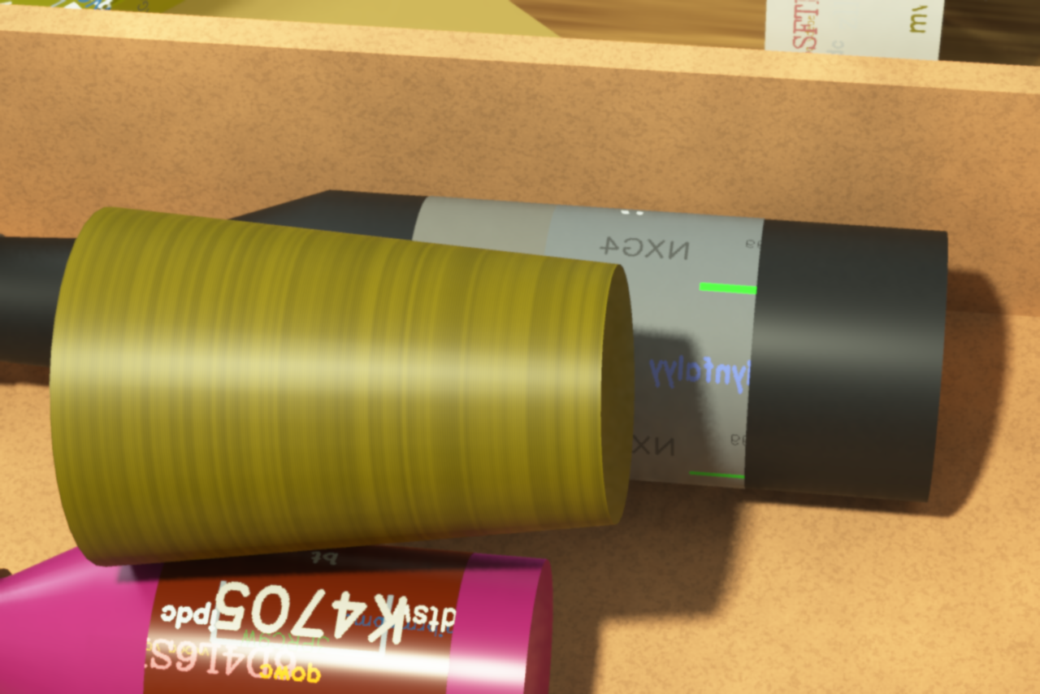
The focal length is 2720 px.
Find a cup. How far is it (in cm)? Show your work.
Location: (329, 390)
Endpoints: (49, 386), (634, 386)
Size in the image = 634 − 49 = 585 px
Physical size ≈ 11.3 cm
Depth = focal length × physical size / size in the image = 2720 × 11.3 / 585 = 52.5 cm
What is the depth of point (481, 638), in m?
0.53
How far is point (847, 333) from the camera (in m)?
0.57
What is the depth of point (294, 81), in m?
0.62
